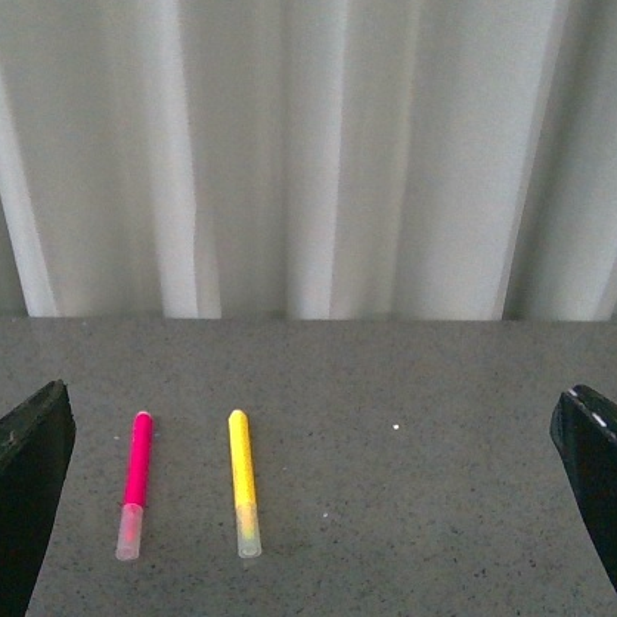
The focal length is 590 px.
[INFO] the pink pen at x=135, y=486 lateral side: Left.
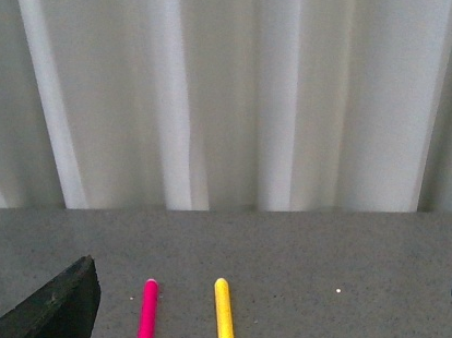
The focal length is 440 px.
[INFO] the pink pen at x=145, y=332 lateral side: Left.
